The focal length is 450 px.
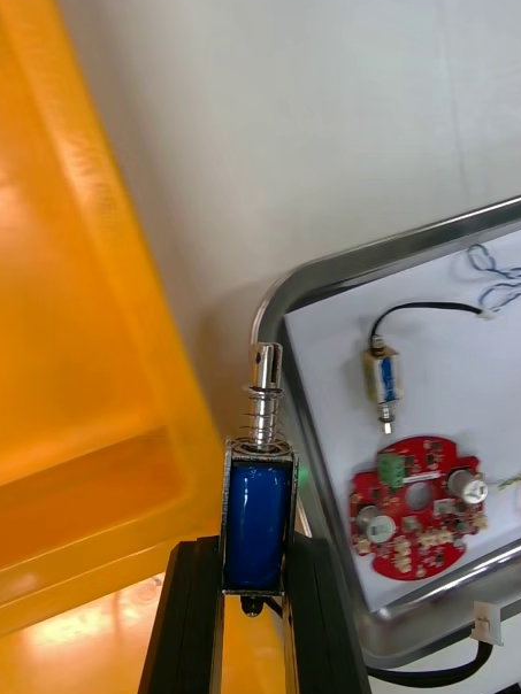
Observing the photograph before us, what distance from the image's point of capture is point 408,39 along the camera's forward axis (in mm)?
221

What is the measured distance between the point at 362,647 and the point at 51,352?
9.80 inches

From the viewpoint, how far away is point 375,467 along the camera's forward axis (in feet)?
0.90

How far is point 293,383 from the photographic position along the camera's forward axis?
9.69 inches

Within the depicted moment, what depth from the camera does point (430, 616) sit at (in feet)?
0.95

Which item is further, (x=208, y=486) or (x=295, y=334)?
(x=295, y=334)

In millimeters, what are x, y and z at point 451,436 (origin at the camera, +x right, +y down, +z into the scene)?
(118, 55, 281)

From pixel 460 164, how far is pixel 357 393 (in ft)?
0.45

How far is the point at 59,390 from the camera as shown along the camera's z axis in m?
0.23

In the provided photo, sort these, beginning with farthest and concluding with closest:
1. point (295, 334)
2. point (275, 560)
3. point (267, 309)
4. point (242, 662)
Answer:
point (242, 662) > point (295, 334) > point (267, 309) > point (275, 560)

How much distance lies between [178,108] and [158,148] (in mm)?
21

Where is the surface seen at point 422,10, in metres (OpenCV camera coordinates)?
(0.080, -0.166, 0.219)

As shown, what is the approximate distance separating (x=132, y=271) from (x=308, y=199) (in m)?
0.11

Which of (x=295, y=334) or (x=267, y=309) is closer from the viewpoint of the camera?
(x=267, y=309)

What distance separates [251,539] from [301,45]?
21.8cm

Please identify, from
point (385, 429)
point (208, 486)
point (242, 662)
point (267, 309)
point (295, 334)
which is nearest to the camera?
point (208, 486)

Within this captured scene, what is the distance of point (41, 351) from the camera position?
0.719 feet

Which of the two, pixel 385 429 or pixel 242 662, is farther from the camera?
pixel 242 662

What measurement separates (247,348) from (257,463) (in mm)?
144

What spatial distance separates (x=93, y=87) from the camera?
198 millimetres

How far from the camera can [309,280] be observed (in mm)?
208

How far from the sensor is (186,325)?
23.2cm

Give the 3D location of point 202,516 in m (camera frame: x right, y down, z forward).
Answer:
(-0.024, 0.070, 0.186)
